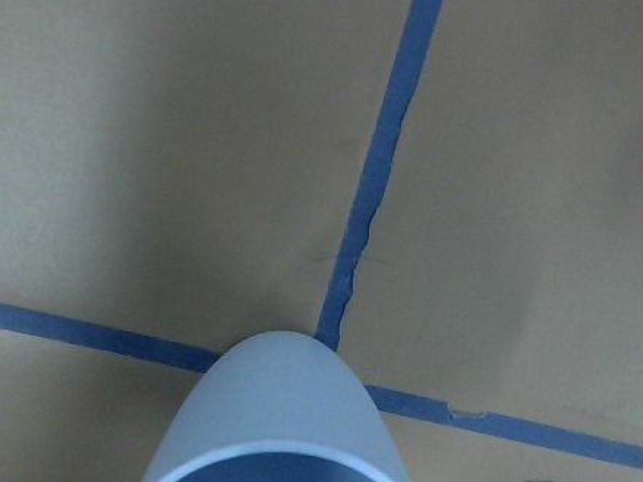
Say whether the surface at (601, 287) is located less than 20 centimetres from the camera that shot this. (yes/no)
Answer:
No.
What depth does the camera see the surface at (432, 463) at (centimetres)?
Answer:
26.9 centimetres.
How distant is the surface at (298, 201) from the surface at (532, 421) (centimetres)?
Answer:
12.8 centimetres.
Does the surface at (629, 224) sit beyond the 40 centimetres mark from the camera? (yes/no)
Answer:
No.
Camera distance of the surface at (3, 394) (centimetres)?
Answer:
25.3 centimetres.
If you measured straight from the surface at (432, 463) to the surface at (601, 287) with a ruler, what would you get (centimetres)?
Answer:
9.5 centimetres.
